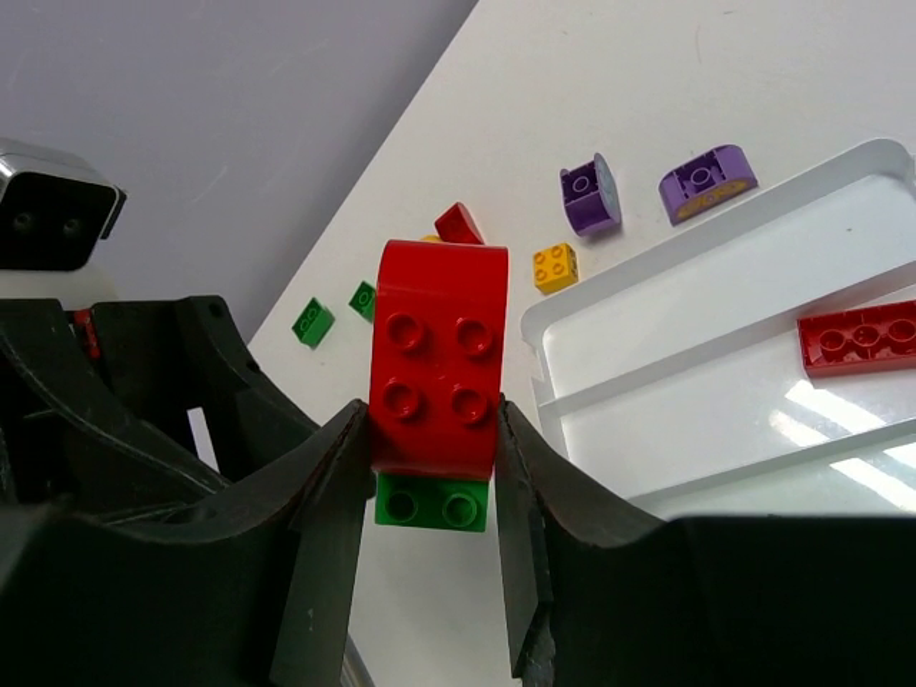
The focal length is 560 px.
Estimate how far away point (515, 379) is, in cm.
47.2
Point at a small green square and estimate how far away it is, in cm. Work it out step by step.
Pixel: (408, 501)
Opposite edges: (377, 498), (487, 507)
Size in pixels = sqrt((487 - 377)^2 + (507 - 498)^2) = 110 px
Physical size: about 3.0 cm
Depth = focal length * physical size / size in pixels = 560 * 3.0 / 110 = 15.3 cm
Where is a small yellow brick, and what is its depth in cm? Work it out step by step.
Pixel: (554, 264)
Opposite edges: (534, 275), (576, 261)
Size in pixels = sqrt((576 - 534)^2 + (275 - 261)^2) = 44 px
Physical size: about 3.6 cm
Depth = focal length * physical size / size in pixels = 560 * 3.6 / 44 = 45.8 cm
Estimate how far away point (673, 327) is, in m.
0.400
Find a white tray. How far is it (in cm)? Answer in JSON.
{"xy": [676, 392], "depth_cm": 38.4}
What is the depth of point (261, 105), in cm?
64.3
